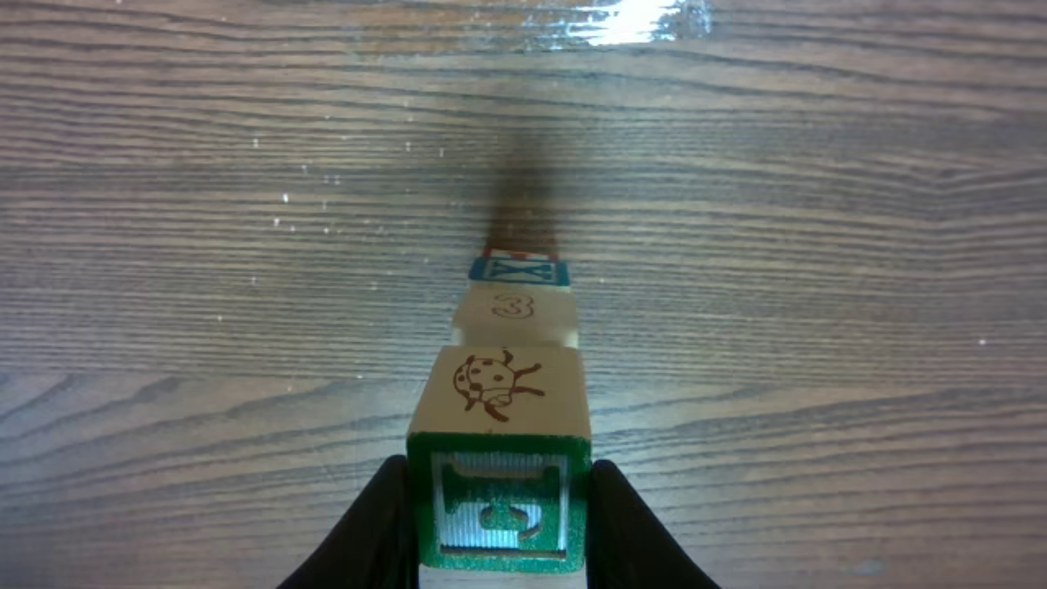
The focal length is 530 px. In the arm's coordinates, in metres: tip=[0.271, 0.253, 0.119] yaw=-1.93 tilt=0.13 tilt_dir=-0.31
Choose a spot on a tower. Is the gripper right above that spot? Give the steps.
Tower: pixel (498, 393)
Spot straight below the gripper: (517, 487)
Offset right in the image ≈ -0.004 m
Offset up in the image ≈ 0.016 m
Image right, in the arm's axes = (cos(yaw), sin(yaw)) = (cos(-1.93), sin(-1.93)) = (-0.352, -0.936)
Image up, in the arm's axes = (-sin(yaw), cos(yaw)) = (0.936, -0.352)
Move = offset right × image right + offset up × image up = -0.004 × (-0.352, -0.936) + 0.016 × (0.936, -0.352) = (0.016, -0.002) m
Target = tip + move = (0.271, 0.253) + (0.016, -0.002) = (0.287, 0.251) m
Distance to move = √(0.016² + (-0.002)²) = 0.016 m
Lined up (within 0.02 m)? 0.016 < 0.02, so yes
